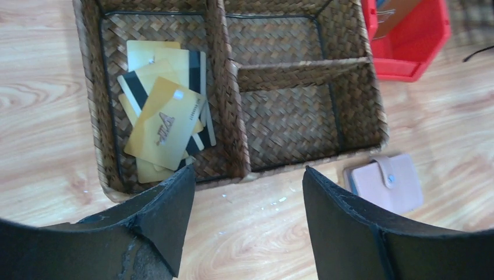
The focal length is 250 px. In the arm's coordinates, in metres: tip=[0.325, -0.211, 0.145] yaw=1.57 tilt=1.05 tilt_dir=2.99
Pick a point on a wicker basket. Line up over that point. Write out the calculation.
Wicker basket: at (297, 113)
Spot straight below the gripper: (217, 174)
Gap right in the image ≈ 0.097 m
Gap up in the image ≈ 0.077 m
Image right, in the arm's axes = (cos(yaw), sin(yaw)) = (cos(1.57), sin(1.57)) = (0.001, 1.000)
Image up, in the arm's axes = (-sin(yaw), cos(yaw)) = (-1.000, 0.001)
Move = gap right × image right + gap up × image up = 0.097 × (0.001, 1.000) + 0.077 × (-1.000, 0.001) = (-0.077, 0.097) m
Target = tip + move = (0.325, -0.211) + (-0.077, 0.097) = (0.248, -0.114) m
Distance to move = √((-0.077)² + 0.097²) = 0.124 m
Lined up already (within 0.02 m)? 0.124 ≥ 0.02, so no
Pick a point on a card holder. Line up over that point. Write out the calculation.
Card holder: at (383, 181)
Spot straight below the gripper: (217, 174)
Gap right in the image ≈ 0.214 m
Gap up in the image ≈ -0.005 m
Image right, in the arm's axes = (cos(yaw), sin(yaw)) = (cos(1.57), sin(1.57)) = (0.001, 1.000)
Image up, in the arm's axes = (-sin(yaw), cos(yaw)) = (-1.000, 0.001)
Move = gap right × image right + gap up × image up = 0.214 × (0.001, 1.000) + (-0.005) × (-1.000, 0.001) = (0.005, 0.214) m
Target = tip + move = (0.325, -0.211) + (0.005, 0.214) = (0.330, 0.003) m
Distance to move = √(0.005² + 0.214²) = 0.214 m
Lined up already (within 0.02 m)? 0.214 ≥ 0.02, so no
